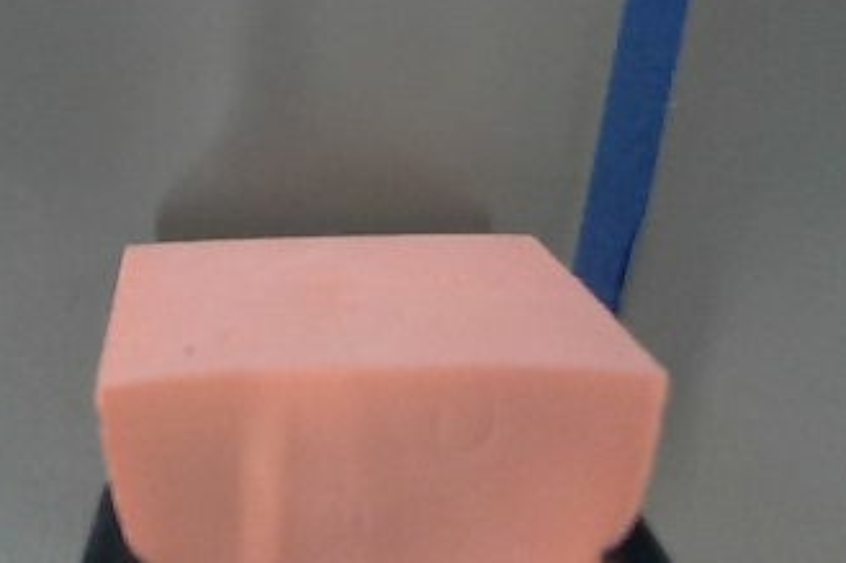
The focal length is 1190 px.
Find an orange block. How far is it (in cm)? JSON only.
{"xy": [381, 443], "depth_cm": 12.9}
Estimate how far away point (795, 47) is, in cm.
18.7
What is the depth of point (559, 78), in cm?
18.7
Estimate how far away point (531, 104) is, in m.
0.19
